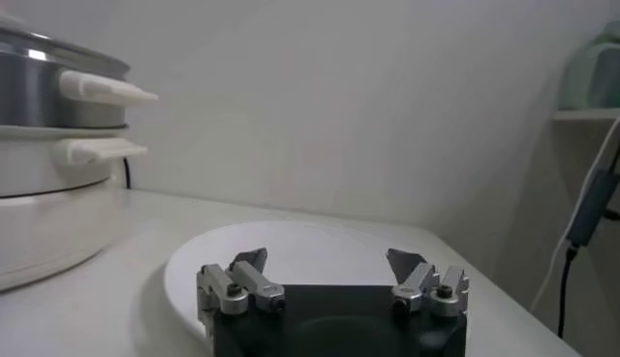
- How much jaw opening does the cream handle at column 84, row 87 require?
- 0.023 m.
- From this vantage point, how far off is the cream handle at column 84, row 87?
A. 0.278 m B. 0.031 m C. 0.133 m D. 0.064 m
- A
